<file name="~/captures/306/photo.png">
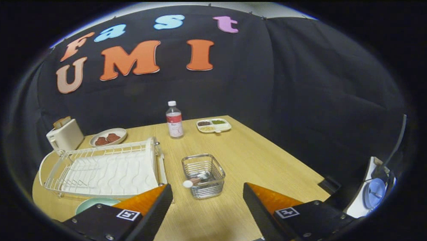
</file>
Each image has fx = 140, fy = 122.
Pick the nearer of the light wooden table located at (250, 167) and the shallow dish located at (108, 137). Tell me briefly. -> the light wooden table
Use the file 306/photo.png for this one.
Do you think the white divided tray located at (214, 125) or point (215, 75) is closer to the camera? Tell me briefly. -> The white divided tray located at (214, 125) is in front.
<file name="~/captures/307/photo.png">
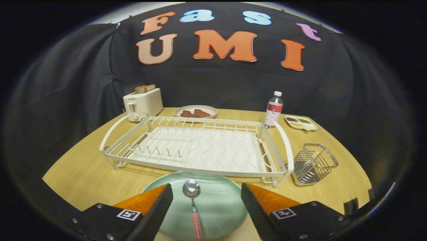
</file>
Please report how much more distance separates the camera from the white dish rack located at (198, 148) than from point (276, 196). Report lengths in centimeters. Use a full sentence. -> The white dish rack located at (198, 148) is 28.7 centimetres farther back.
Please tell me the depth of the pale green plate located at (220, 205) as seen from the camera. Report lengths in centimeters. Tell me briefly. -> Looks like 20.7 centimetres.
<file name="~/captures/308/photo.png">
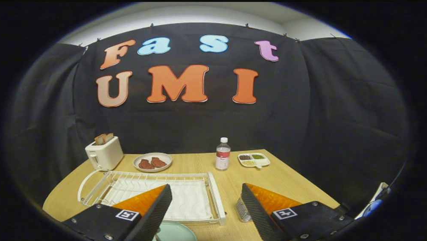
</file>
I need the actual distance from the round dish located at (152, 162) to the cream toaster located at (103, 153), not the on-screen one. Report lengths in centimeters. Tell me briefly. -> Just about 24.0 centimetres.
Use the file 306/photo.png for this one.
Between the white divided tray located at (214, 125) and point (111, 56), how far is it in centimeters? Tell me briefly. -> The distance is about 69.8 centimetres.
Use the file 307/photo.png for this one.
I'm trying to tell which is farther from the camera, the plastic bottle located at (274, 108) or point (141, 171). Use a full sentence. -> The plastic bottle located at (274, 108) is the more distant one.
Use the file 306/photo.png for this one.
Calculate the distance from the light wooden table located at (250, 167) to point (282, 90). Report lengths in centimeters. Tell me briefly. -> My estimate is 65.4 centimetres.
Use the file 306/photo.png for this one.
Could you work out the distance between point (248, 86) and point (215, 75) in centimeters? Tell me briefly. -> That's roughly 21.8 centimetres.
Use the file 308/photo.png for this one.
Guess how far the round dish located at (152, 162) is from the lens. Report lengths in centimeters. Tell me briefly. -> 59.0 centimetres, roughly.
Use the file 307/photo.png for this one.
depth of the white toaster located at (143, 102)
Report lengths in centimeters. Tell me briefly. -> About 52.2 centimetres.
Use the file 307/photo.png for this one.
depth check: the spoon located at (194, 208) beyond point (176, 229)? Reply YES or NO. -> YES
